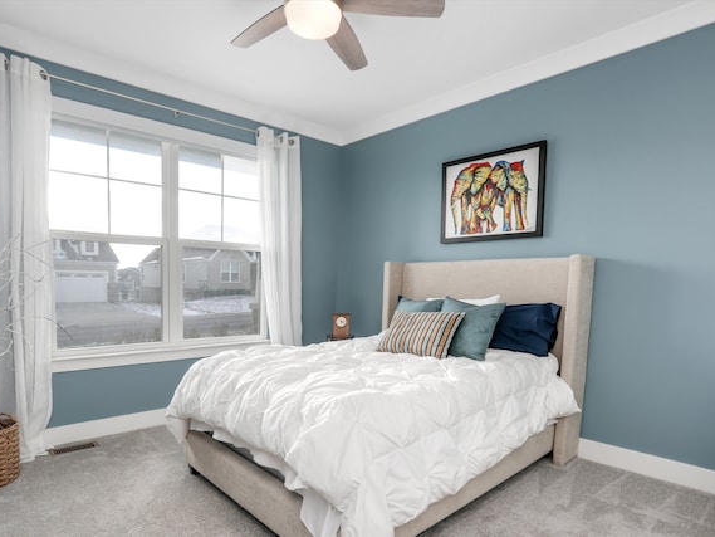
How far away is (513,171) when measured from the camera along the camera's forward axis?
3198 mm

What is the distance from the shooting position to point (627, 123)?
2705 millimetres

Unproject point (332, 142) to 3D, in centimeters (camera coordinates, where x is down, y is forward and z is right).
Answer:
(-137, 457, -28)

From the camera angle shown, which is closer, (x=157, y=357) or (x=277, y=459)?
(x=277, y=459)

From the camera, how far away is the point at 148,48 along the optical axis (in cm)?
289

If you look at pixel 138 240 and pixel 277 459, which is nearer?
pixel 277 459

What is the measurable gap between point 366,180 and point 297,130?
87 cm

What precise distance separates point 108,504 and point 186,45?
284 centimetres

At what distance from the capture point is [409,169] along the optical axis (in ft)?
13.1

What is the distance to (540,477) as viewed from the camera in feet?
8.19

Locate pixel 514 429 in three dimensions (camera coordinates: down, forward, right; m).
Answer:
(0.83, 2.19, 0.81)

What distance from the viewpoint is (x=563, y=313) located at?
2803 millimetres

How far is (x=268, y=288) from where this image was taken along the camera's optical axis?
12.8ft

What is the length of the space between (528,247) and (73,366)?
341 cm

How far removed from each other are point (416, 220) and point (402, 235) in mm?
214

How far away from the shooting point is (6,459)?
2.28 m

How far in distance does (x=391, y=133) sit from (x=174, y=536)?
142 inches

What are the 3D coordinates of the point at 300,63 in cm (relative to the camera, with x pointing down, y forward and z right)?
(-152, 310, -42)

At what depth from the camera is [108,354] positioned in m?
3.10

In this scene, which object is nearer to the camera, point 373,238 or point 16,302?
point 16,302

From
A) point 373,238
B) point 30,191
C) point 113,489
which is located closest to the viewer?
point 113,489

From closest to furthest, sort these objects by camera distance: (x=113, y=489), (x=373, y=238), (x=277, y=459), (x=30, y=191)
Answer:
(x=277, y=459) < (x=113, y=489) < (x=30, y=191) < (x=373, y=238)

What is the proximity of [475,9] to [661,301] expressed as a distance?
80.4 inches
